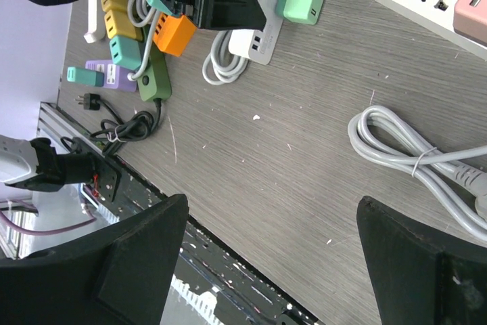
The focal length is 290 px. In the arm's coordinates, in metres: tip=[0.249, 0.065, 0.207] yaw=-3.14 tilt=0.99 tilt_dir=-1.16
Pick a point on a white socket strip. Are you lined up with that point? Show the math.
White socket strip: pixel (431, 17)
Spot straight below the gripper: (366, 181)
Error right in the image ≈ 0.065 m
Error up in the image ≈ 0.146 m
Image right, in the arm's axes = (cos(yaw), sin(yaw)) = (cos(-3.14), sin(-3.14)) = (-1.000, -0.002)
Image up, in the arm's axes = (-sin(yaw), cos(yaw)) = (0.002, -1.000)
Move = error right · image right + error up · image up = 0.065 · (-1.000, -0.002) + 0.146 · (0.002, -1.000) = (-0.065, -0.146) m
New position = tip + move = (0.249, 0.065) + (-0.065, -0.146) = (0.184, -0.081) m
Distance to move = √((-0.065)² + (-0.146)²) = 0.160 m
Lined up (within 0.02 m)? 0.160 ≥ 0.02, so no
